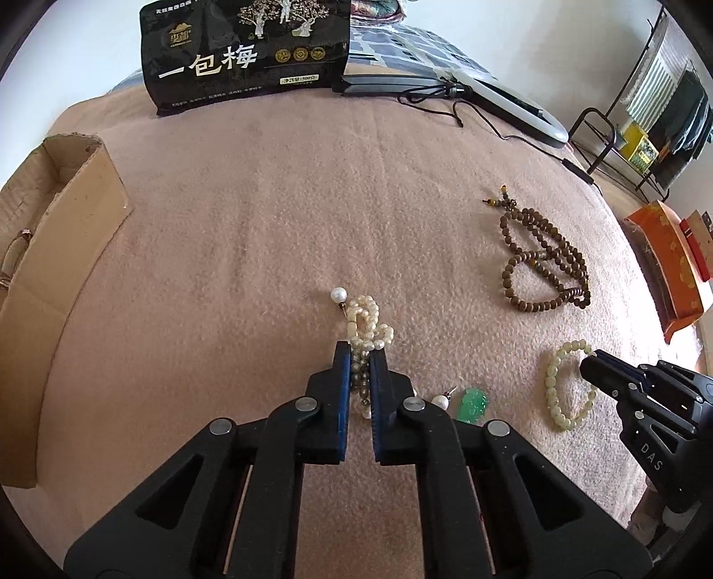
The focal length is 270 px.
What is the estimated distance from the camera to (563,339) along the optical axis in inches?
6.19

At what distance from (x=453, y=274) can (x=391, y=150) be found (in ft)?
0.419

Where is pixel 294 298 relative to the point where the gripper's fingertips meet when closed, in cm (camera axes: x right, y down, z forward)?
(-3.3, -2.5, 1.1)

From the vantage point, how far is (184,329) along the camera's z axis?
122 mm

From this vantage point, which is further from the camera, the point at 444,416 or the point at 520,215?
the point at 520,215

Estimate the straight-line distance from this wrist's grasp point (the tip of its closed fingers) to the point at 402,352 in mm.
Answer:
24

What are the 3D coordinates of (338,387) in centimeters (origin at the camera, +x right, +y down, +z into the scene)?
(-0.7, 3.7, 8.9)

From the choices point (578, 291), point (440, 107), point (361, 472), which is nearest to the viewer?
point (361, 472)

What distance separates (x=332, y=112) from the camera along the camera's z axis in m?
0.243

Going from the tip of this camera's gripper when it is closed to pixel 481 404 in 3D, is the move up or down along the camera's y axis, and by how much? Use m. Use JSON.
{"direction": "down", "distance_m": 0.033}

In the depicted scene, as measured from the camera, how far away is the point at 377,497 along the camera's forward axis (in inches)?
3.91

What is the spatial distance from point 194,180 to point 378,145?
0.157 metres

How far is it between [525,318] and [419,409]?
0.127m

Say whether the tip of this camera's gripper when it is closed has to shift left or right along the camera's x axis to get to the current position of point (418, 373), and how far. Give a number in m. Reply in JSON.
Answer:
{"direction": "right", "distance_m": 0.031}

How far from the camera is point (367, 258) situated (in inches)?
6.38

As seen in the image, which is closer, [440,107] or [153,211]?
[153,211]

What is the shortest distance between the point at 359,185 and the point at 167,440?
0.659 feet

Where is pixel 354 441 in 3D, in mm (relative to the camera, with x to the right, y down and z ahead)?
(-1, 74, 112)

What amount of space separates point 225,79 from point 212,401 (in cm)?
30.8

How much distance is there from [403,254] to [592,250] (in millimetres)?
234

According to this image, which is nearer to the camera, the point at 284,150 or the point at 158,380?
the point at 158,380

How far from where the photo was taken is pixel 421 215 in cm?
18.6

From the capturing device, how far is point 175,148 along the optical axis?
0.187 m

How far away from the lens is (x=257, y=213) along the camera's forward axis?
164mm

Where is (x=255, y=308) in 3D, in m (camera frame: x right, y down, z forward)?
(-0.053, 0.014, 0.135)

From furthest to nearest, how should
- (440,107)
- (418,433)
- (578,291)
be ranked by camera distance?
(440,107), (578,291), (418,433)

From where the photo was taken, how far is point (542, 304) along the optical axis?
0.526 ft
